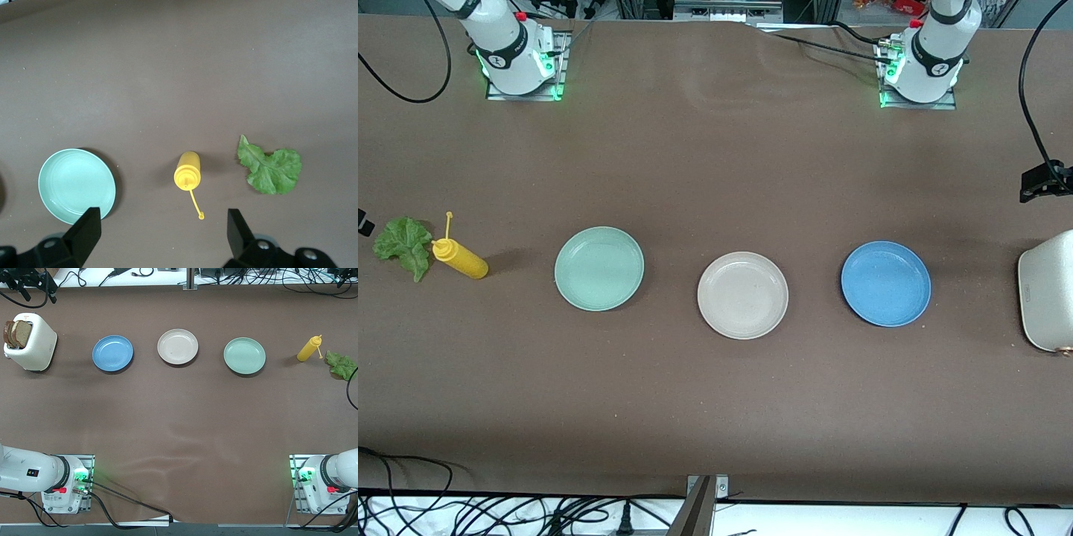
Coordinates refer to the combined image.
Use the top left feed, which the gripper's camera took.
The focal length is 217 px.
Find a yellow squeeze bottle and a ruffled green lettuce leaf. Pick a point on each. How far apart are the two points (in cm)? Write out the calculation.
Yellow squeeze bottle: pixel (187, 170), depth ≈ 37.6 cm
Ruffled green lettuce leaf: pixel (271, 167), depth ≈ 49.8 cm
Gap across the image ≈ 19.9 cm
Depth gap = 49.8 - 37.6 = 12.2 cm
Total distance = sqrt(gap across the image^2 + depth gap^2) = sqrt(19.9^2 + 12.2^2) = 23.3 cm
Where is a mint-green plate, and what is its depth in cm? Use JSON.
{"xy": [76, 184], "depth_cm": 55.0}
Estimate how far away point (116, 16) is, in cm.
49.3
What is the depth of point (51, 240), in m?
0.11
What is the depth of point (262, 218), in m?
0.53
